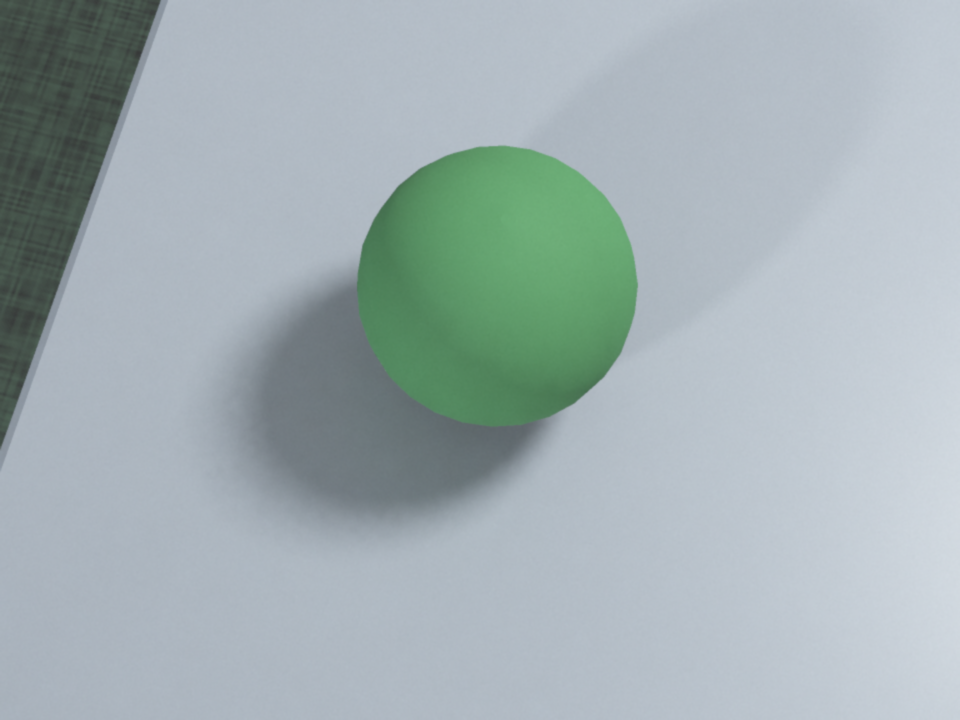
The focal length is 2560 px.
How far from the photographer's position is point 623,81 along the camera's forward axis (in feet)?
1.89

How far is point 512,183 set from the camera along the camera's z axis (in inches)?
19.62

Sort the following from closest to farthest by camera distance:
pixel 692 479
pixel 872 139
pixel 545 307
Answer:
pixel 545 307, pixel 692 479, pixel 872 139

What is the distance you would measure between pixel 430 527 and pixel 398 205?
2.69 inches

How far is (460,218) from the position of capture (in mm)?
494

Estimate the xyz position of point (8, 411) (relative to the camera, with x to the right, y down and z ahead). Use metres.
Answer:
(-0.275, 0.030, 1.496)

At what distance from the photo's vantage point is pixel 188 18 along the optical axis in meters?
0.57

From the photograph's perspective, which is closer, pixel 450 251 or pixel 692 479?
pixel 450 251

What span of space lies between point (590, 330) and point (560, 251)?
0.67 inches

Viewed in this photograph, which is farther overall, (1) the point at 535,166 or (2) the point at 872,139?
(2) the point at 872,139

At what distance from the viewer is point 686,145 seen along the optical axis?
569mm

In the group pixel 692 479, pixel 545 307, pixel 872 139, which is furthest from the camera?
pixel 872 139

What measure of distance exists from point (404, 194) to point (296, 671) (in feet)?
0.32

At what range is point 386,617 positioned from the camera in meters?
0.52

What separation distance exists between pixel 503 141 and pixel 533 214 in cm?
7.5

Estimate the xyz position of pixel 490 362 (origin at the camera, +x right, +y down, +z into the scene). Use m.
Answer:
(0.002, 0.000, 0.495)

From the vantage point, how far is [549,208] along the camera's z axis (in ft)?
1.63

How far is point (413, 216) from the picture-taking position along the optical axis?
1.640 feet

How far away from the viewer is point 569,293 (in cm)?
49.4

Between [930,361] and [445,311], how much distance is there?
0.12 meters

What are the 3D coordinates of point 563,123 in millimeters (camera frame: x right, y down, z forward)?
(19, -53, 569)

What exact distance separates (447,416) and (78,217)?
1068 millimetres
